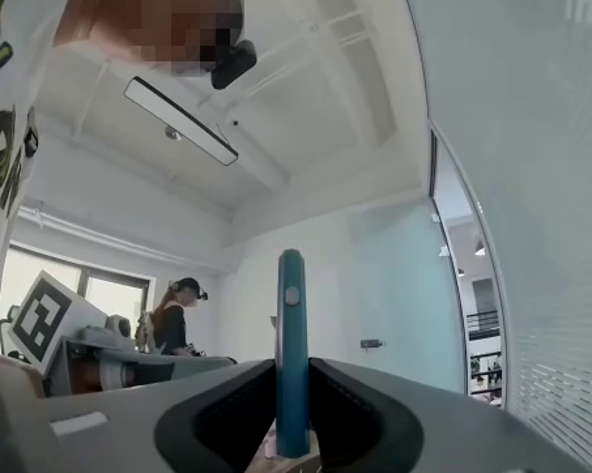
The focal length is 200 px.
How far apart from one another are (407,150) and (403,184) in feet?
1.796

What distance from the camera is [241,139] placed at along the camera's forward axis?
2.441 m

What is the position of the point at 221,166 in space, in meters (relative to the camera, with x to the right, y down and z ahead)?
(-1.101, -1.060, 2.811)

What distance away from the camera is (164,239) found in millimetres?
2525

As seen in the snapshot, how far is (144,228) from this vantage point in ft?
7.631

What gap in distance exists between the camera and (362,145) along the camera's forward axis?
8.787ft

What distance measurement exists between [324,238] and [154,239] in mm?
2299

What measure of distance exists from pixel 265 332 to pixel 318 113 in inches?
112.79

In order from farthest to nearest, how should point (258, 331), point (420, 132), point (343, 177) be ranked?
1. point (343, 177)
2. point (258, 331)
3. point (420, 132)

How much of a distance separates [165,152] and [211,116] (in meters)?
0.979

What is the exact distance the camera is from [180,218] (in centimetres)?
284.1

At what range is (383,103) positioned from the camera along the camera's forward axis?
2189mm

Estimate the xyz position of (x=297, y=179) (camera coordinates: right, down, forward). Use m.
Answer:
(0.020, -0.899, 3.090)

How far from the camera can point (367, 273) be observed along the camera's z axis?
189.7 centimetres

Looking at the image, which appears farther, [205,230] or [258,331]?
[205,230]

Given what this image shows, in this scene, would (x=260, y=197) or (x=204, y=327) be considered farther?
(x=260, y=197)

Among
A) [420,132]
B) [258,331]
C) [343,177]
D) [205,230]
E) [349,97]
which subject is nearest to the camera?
[420,132]

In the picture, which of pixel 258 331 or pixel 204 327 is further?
pixel 204 327

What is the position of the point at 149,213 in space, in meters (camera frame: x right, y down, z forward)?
(-2.062, -0.375, 2.438)

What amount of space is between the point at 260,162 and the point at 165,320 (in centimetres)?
227.0

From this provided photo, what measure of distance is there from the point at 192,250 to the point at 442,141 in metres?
3.220

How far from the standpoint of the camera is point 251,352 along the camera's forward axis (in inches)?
91.13

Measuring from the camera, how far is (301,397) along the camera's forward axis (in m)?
0.079
